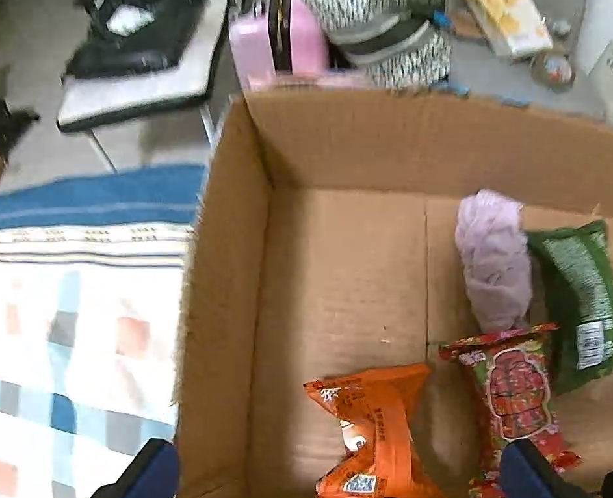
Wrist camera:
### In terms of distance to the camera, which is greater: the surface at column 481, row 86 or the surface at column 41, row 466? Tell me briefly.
It's the surface at column 481, row 86.

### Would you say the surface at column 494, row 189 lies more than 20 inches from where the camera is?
No

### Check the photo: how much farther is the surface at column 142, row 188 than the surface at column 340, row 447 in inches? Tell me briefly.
Looks like 3.9 inches.

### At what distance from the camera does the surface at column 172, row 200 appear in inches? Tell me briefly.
Somewhere near 12.9 inches.

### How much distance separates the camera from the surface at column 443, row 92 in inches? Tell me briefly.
8.5 inches from the camera.

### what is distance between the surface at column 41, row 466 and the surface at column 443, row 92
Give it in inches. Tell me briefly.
Estimated: 15.8 inches.

